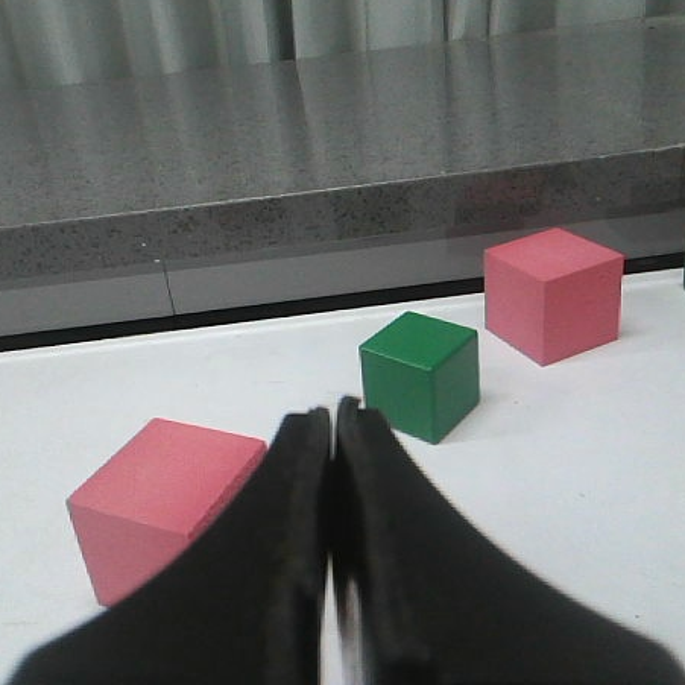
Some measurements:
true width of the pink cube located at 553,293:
8 cm
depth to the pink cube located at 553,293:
44 cm
